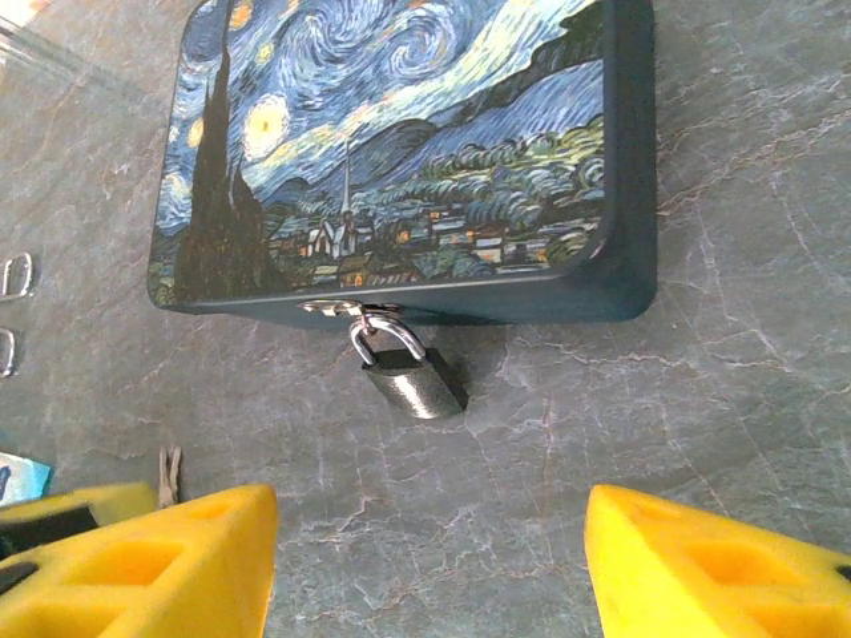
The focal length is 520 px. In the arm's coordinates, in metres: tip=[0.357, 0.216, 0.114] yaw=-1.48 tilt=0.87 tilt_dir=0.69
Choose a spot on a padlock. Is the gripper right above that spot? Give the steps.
Padlock: at (412, 379)
Spot straight below the gripper: (592, 477)
Gap right in the picture ~ -0.052 m
Gap up in the picture ~ 0.033 m
Picture right, in the arm's axes = (cos(yaw), sin(yaw)) = (cos(-1.48), sin(-1.48)) = (0.091, -0.996)
Picture up, in the arm's axes = (-sin(yaw), cos(yaw)) = (0.996, 0.091)
Move = gap right * picture right + gap up * picture up = -0.052 * (0.091, -0.996) + 0.033 * (0.996, 0.091) = (0.028, 0.055) m
New position = tip + move = (0.357, 0.216) + (0.028, 0.055) = (0.385, 0.271) m
Length of the move = sqrt(0.028**2 + 0.055**2) = 0.062 m
Lined up (within 0.02 m)? 0.062 >= 0.02, so no
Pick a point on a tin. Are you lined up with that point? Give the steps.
Tin: at (399, 133)
Spot straight below the gripper: (592, 477)
Gap right in the picture ~ -0.023 m
Gap up in the picture ~ 0.092 m
Picture right, in the arm's axes = (cos(yaw), sin(yaw)) = (cos(-1.48), sin(-1.48)) = (0.091, -0.996)
Picture up, in the arm's axes = (-sin(yaw), cos(yaw)) = (0.996, 0.091)
Move = gap right * picture right + gap up * picture up = -0.023 * (0.091, -0.996) + 0.092 * (0.996, 0.091) = (0.090, 0.031) m
New position = tip + move = (0.357, 0.216) + (0.090, 0.031) = (0.447, 0.247) m
Length of the move = sqrt(0.090**2 + 0.031**2) = 0.095 m
Lined up (within 0.02 m)? 0.095 >= 0.02, so no
